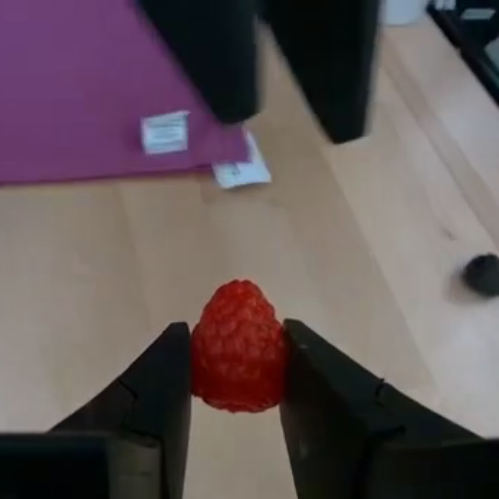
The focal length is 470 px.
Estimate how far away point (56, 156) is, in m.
0.273
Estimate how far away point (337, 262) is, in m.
0.276
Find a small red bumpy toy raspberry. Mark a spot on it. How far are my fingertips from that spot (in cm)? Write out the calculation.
Where the fingertips would meet: pixel (235, 343), depth ≈ 11.0 cm
Small red bumpy toy raspberry: pixel (237, 335), depth ≈ 9.3 cm
Ahead = object depth − fingertip depth = 9.3 − 11.0 = -1.7 cm
Right of the fingertips ≈ -0.1 cm
Down from the fingertips ≈ -0.4 cm
Straight-line distance = √(ahead² + right² + down²) = √((-1.7)² + (-0.1)² + (-0.4)²) = 1.7 cm
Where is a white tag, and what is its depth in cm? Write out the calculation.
Pixel: (164, 128)
Edges: (143, 136), (187, 130)
Apparent size = √((187 − 143)² + (136 − 130)²) = 44 px
Real size ≈ 2.7 cm
Distance from the camera = focal length × real size ÷ apparent size = 470 × 2.7 ÷ 44 = 28.8 cm
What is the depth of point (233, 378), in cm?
9.1
